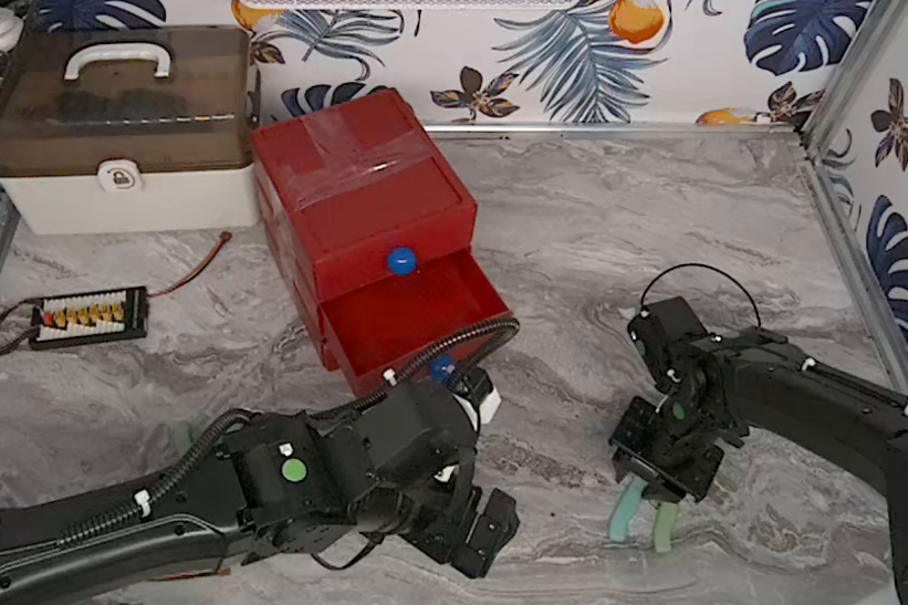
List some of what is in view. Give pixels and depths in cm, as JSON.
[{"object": "brown lid white storage box", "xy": [91, 132], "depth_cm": 98.9}, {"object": "black orange battery charger", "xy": [89, 317], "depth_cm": 101.2}]
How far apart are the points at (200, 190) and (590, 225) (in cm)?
52.7
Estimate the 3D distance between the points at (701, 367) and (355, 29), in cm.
67.2
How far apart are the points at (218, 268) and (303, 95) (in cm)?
31.0
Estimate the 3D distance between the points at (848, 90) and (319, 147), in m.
0.776
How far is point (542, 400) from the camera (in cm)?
96.5
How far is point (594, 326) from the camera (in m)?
1.031
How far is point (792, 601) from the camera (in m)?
0.832
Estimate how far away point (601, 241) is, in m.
1.118
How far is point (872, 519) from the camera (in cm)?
87.8
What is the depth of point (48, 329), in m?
1.011
